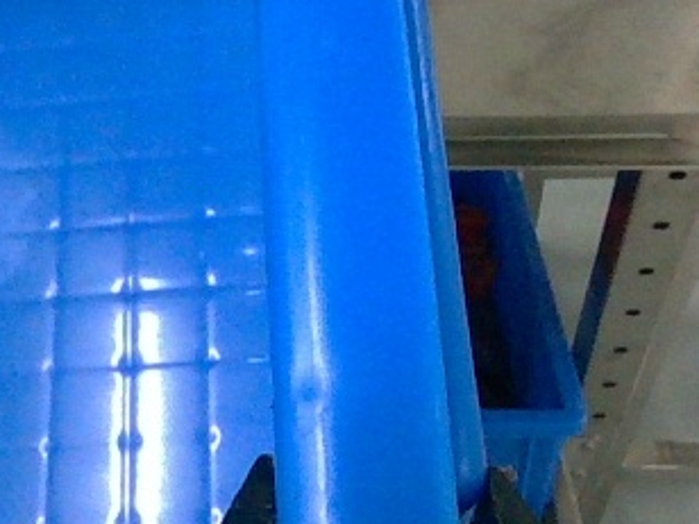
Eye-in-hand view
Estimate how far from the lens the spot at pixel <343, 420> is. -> 0.077 metres
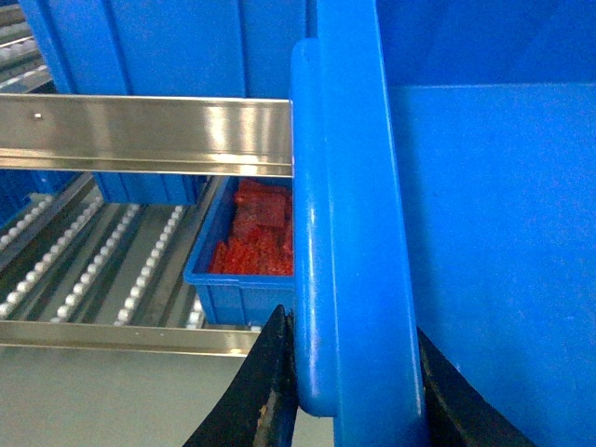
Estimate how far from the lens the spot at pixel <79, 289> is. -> 0.927 metres
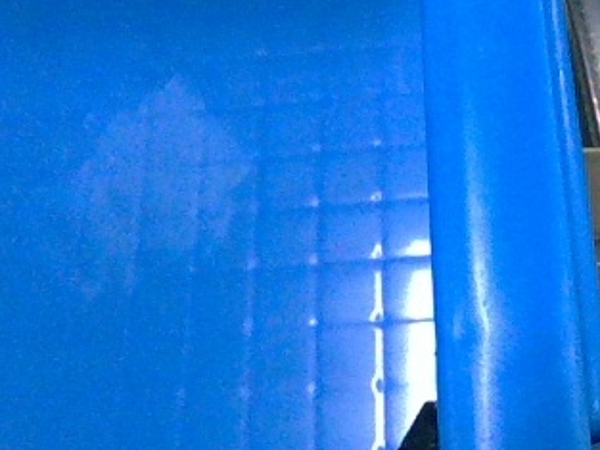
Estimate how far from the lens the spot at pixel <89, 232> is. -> 0.282 metres
